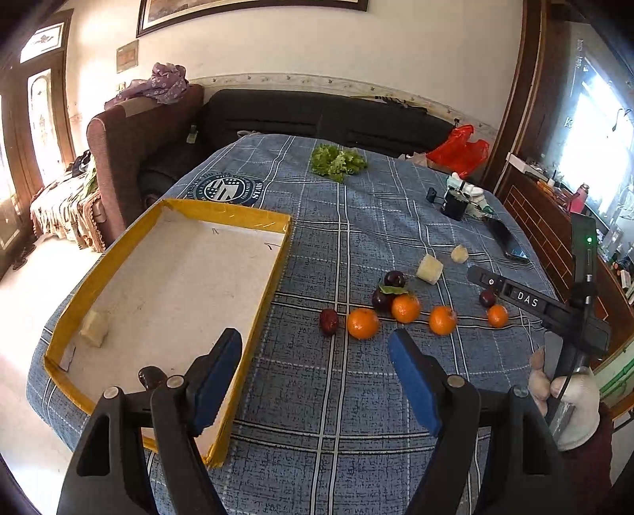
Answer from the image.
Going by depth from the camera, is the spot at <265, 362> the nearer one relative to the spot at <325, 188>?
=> Yes.
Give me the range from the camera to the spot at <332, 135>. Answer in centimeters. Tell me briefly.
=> About 135.3 centimeters.
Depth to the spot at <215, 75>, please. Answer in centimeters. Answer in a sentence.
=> The camera is 129.4 centimeters from the spot at <215, 75>.
